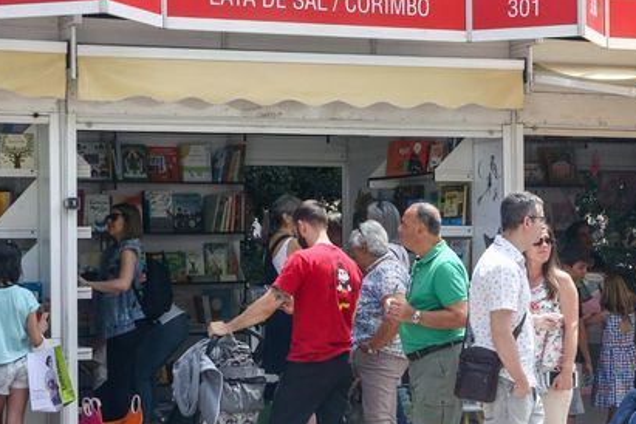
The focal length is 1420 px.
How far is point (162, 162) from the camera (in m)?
11.789
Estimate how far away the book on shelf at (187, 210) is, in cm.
1193.0
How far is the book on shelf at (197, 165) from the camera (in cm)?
1189.1
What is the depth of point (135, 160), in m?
11.625
